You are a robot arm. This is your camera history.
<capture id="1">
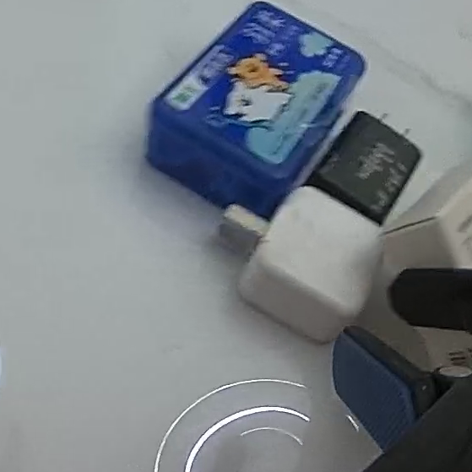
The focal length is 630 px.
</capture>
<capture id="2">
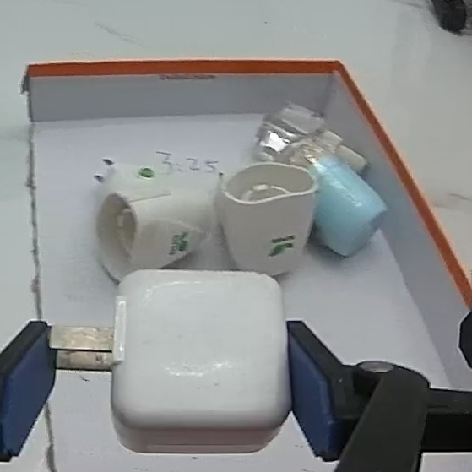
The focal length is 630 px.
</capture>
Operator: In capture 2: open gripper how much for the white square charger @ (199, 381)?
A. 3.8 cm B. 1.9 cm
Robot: A. 3.8 cm
